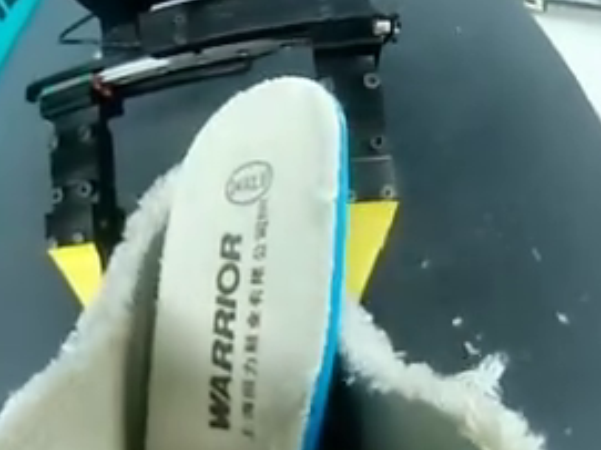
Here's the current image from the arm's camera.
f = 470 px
Measure point (x=25, y=147) to the white insole located at (x=231, y=287), straight line. Give it in cm.
Answer:
21.4 centimeters
Estimate depth: point (x=466, y=123). Give it in cm.
Answer:
21.1 centimeters
How distant is point (x=380, y=142) from point (x=466, y=123)? Give it in cm.
Answer:
9.1 centimeters
Quick one: point (x=267, y=158) or point (x=25, y=147), which is farther out from the camera?
Answer:
Point (x=25, y=147)
depth from camera for the white insole located at (x=231, y=287)
Give it in cm.
Answer:
12.6 centimeters
